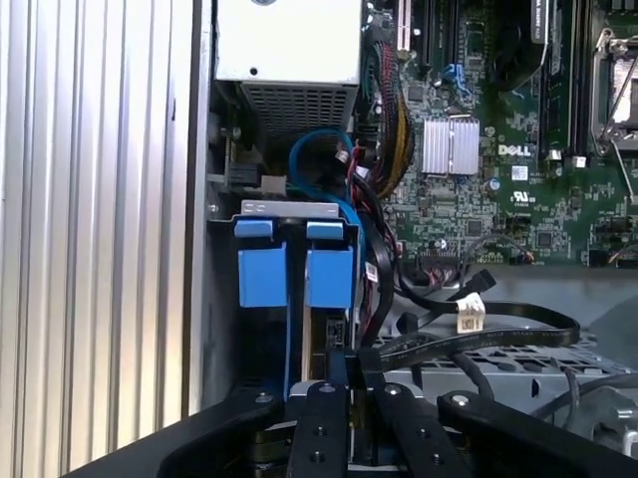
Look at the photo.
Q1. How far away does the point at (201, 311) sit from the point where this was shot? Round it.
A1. Somewhere near 17 cm.

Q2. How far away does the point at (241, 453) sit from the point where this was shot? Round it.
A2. Somewhere near 10 cm.

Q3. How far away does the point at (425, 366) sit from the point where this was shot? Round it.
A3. Somewhere near 25 cm.

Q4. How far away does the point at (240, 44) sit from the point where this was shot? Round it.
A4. Somewhere near 17 cm.

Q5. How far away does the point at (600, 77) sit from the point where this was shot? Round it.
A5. Somewhere near 31 cm.

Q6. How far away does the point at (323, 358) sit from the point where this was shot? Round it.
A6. Somewhere near 18 cm.

